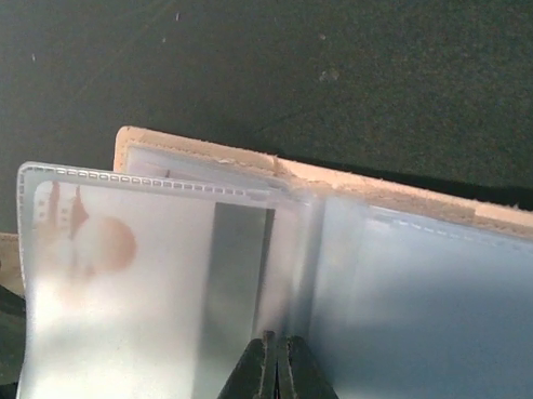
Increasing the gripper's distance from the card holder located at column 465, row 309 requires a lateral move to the left.
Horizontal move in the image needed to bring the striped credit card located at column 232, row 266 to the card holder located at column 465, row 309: right.
